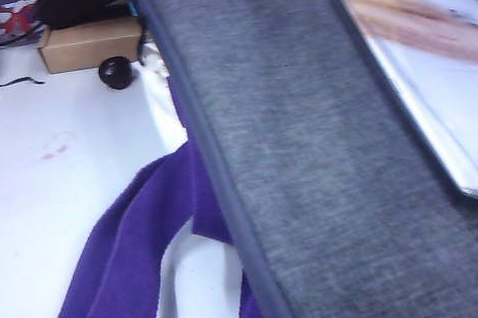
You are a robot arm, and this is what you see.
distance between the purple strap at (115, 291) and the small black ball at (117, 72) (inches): 11
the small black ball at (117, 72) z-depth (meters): 0.41
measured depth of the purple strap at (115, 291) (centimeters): 20
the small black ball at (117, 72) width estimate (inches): 1
